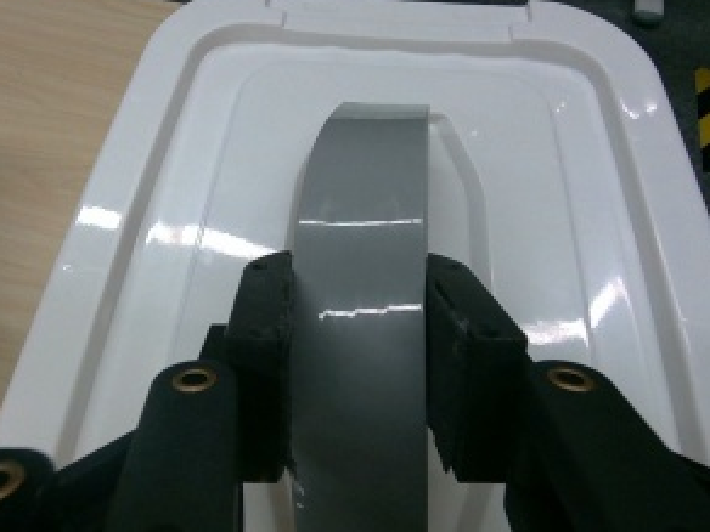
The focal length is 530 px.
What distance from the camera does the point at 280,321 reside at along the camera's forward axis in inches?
2.94

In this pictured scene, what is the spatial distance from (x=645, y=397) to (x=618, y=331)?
0.019 meters

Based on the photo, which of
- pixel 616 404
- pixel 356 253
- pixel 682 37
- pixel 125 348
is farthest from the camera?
pixel 682 37

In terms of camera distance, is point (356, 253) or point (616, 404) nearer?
point (616, 404)

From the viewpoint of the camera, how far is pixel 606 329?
13.6cm

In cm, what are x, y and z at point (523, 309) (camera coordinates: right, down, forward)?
(4.3, 1.1, 14.2)

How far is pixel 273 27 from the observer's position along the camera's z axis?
18.8 centimetres

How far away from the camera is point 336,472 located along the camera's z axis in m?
0.086

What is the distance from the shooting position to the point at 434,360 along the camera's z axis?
8.6 cm

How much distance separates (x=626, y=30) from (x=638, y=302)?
5.189 ft

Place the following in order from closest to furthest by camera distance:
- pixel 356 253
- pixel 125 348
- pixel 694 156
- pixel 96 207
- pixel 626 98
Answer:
pixel 356 253 < pixel 125 348 < pixel 96 207 < pixel 626 98 < pixel 694 156

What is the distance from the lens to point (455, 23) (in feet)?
0.629

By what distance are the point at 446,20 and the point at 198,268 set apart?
126 mm

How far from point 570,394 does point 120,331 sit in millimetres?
112

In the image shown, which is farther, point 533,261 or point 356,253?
point 533,261

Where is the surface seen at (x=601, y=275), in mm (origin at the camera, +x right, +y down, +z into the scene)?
(66, 3, 149)

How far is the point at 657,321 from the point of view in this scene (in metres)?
0.134

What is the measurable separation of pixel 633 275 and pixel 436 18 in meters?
0.113

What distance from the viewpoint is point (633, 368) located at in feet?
0.411

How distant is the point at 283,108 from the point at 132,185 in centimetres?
5.7

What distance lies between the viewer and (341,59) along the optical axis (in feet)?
0.619

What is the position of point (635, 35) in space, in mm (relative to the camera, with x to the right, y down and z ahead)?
(729, -605, 1440)
